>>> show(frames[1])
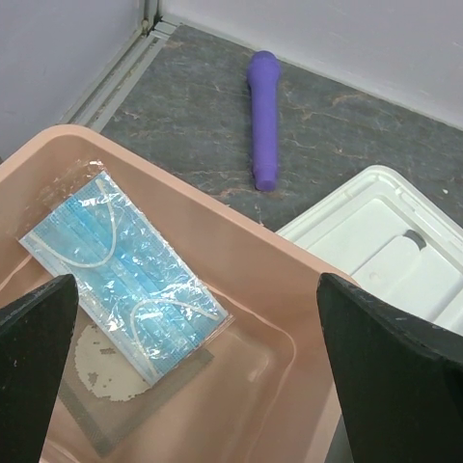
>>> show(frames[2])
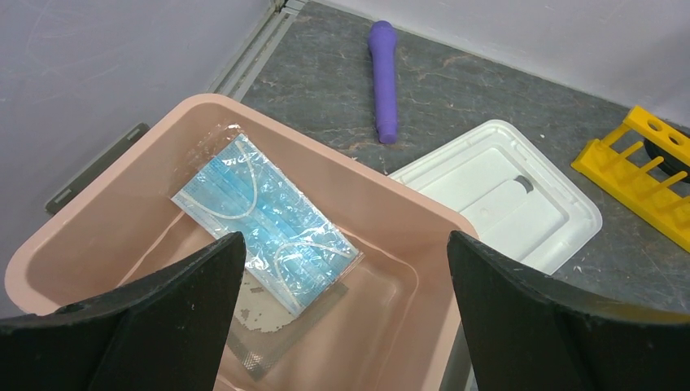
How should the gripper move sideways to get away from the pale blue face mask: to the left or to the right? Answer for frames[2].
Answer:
right
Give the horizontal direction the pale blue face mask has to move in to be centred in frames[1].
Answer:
right
